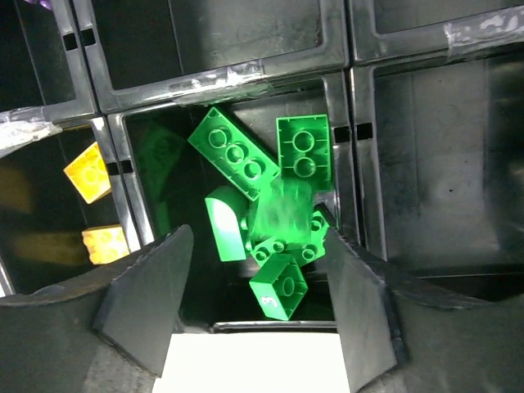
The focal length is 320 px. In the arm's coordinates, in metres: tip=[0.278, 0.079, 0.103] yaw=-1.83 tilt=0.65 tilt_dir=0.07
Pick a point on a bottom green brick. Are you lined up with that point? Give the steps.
Bottom green brick: at (279, 286)
Where the gripper would land if lowered vertically: (282, 201)
Offset right in the picture ≈ -0.001 m
Offset up in the picture ≈ -0.059 m
Picture right, in the arm's axes = (cos(yaw), sin(yaw)) = (cos(-1.83), sin(-1.83)) = (-0.256, -0.967)
Picture up, in the arm's axes = (-sin(yaw), cos(yaw)) = (0.967, -0.256)
Move = offset right · picture right + offset up · picture up = -0.001 · (-0.256, -0.967) + (-0.059) · (0.967, -0.256) = (-0.057, 0.016) m
Goal = tip + move = (0.278, 0.079) + (-0.057, 0.016) = (0.221, 0.095) m
Length of the move = √((-0.057)² + 0.016²) = 0.059 m
Lined up (within 0.02 m)? 0.059 ≥ 0.02, so no
